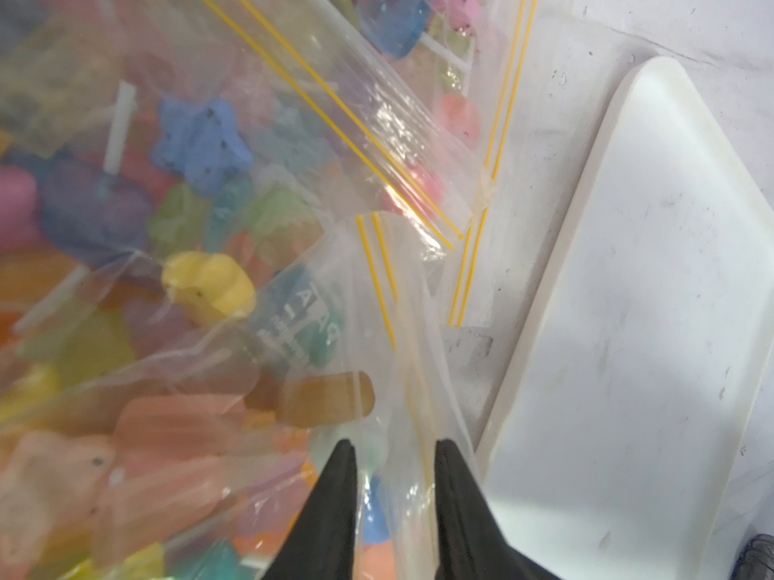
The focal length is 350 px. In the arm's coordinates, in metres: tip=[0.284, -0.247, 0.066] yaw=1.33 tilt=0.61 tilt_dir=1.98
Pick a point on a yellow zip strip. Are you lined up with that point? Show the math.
Yellow zip strip: at (295, 52)
Going straight down, the gripper lands at: (348, 392)
Offset right in the image ≈ -0.018 m
Offset up in the image ≈ 0.104 m
Image right, in the arm's axes = (cos(yaw), sin(yaw)) = (cos(1.33), sin(1.33)) = (0.238, 0.971)
Image up, in the arm's axes = (-sin(yaw), cos(yaw)) = (-0.971, 0.238)
Move = offset right × image right + offset up × image up = -0.018 × (0.238, 0.971) + 0.104 × (-0.971, 0.238) = (-0.105, 0.007) m
Target = tip + move = (0.284, -0.247) + (-0.105, 0.007) = (0.179, -0.240) m
Length of the move = √((-0.105)² + 0.007²) = 0.105 m
Lined up (within 0.02 m)? 0.105 ≥ 0.02, so no
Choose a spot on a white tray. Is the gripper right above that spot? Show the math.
White tray: at (618, 423)
Going straight down, the gripper lands at: (348, 392)
Offset right in the image ≈ 0.174 m
Offset up in the image ≈ -0.059 m
Image right, in the arm's axes = (cos(yaw), sin(yaw)) = (cos(1.33), sin(1.33)) = (0.238, 0.971)
Image up, in the arm's axes = (-sin(yaw), cos(yaw)) = (-0.971, 0.238)
Move = offset right × image right + offset up × image up = 0.174 × (0.238, 0.971) + (-0.059) × (-0.971, 0.238) = (0.099, 0.155) m
Target = tip + move = (0.284, -0.247) + (0.099, 0.155) = (0.383, -0.092) m
Length of the move = √(0.099² + 0.155²) = 0.184 m
Lined up (within 0.02 m)? 0.184 ≥ 0.02, so no
